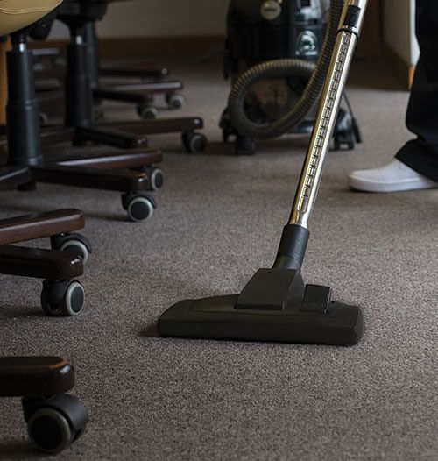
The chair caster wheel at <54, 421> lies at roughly 1.72 meters from the camera.
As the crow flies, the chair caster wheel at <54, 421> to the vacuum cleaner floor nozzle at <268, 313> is 0.35 meters.
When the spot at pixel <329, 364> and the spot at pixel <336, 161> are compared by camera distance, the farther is the spot at pixel <336, 161>.
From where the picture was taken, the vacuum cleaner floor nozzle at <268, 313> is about 1.94 meters away.
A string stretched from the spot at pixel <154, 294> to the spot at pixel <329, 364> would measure 0.34 meters.
